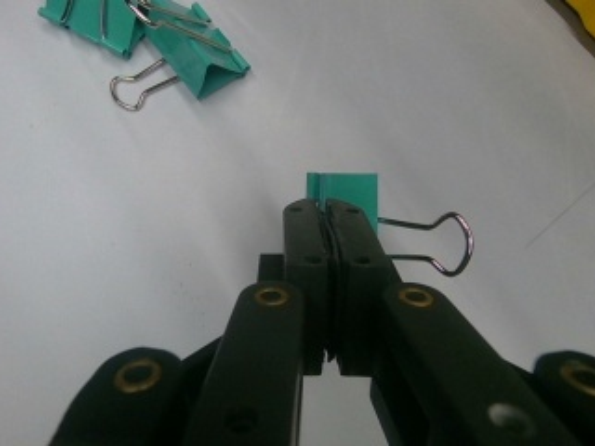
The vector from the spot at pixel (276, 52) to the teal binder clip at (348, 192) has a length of 4 inches.
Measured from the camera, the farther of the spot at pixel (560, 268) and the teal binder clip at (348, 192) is the spot at pixel (560, 268).
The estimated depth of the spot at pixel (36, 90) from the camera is 7 inches.
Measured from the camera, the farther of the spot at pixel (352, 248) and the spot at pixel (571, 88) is the spot at pixel (571, 88).
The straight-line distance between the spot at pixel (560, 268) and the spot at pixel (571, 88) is 4 inches.
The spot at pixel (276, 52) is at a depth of 7 inches.
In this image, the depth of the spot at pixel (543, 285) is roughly 7 inches.
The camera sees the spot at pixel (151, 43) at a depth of 7 inches.
